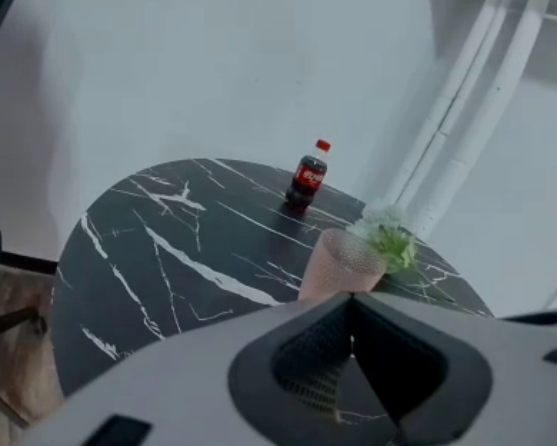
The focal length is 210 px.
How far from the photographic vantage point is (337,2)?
515 millimetres

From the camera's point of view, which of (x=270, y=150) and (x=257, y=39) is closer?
(x=257, y=39)

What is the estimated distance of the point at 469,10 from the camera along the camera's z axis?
0.503m

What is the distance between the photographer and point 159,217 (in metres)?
0.305

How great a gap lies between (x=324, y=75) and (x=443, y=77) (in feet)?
2.175

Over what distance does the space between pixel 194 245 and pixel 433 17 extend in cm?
136.8

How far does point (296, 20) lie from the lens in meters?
0.544

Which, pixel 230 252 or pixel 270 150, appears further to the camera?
pixel 270 150

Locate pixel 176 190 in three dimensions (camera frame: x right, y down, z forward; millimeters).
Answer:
(-178, -51, 374)

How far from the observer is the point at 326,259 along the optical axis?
0.667 feet

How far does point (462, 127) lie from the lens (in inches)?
20.85

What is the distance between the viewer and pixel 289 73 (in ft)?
2.158

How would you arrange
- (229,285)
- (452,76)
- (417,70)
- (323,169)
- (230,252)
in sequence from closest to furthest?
(229,285) → (230,252) → (323,169) → (452,76) → (417,70)

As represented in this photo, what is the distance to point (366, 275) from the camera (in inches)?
7.59

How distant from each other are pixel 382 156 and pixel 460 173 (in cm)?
51.3

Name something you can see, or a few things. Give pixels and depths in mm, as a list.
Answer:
- cup [339, 263]: 195 mm

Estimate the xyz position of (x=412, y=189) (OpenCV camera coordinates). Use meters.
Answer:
(0.510, -0.121, 0.714)

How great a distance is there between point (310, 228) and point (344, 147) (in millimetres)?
639
